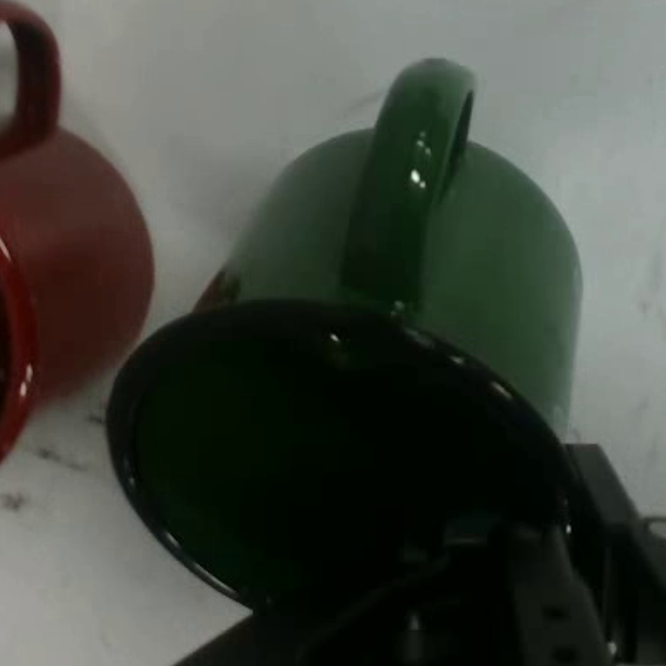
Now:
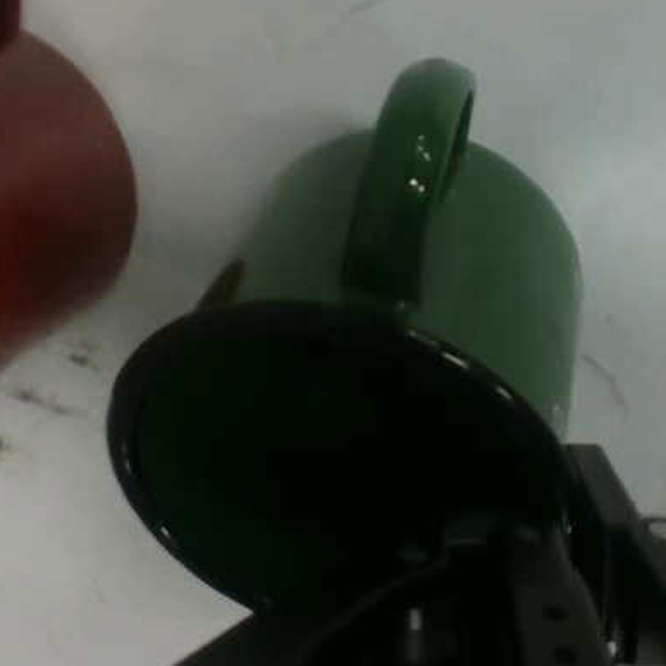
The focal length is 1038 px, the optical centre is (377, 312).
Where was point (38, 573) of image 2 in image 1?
[50, 624]
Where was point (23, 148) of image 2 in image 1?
[61, 224]
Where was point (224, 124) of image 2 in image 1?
[233, 207]
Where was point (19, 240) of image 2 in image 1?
[58, 300]
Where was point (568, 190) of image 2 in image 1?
hidden
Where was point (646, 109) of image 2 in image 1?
[600, 194]
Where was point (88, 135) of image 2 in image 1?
[115, 215]
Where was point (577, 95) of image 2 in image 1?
[540, 182]
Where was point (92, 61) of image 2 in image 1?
[119, 152]
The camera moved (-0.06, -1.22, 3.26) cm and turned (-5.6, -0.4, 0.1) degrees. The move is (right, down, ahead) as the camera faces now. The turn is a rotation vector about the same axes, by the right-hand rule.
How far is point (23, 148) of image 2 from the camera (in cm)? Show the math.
Match in image 1: (61, 224)
Lens distortion: small
With the camera's turn undone = (61, 224) rotated by (5.6, 0.4, -0.1) degrees = (65, 121)
Disparity in x = 65 - 23 = 42 px
Pixels from centre = 65 - 377 = -312 px
Depth = (focal length * move right - pixels from centre * move ahead) / disparity = (1038 * (-0.06) - (-312) * 3.26) / 42 = (-62.28 - (-1017.12)) / 42 = 954.84 / 42 = 22.7 cm
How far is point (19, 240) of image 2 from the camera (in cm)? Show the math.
Match in image 1: (58, 300)
Lens distortion: small
With the camera's turn undone = (58, 300) rotated by (5.6, 0.4, -0.1) degrees = (64, 199)
Disparity in x = 64 - 19 = 45 px
Pixels from centre = 64 - 377 = -313 px
Depth = (focal length * move right - pixels from centre * move ahead) / disparity = (1038 * (-0.06) - (-313) * 3.26) / 45 = (-62.28 - (-1020.38)) / 45 = 958.1 / 45 = 21.3 cm
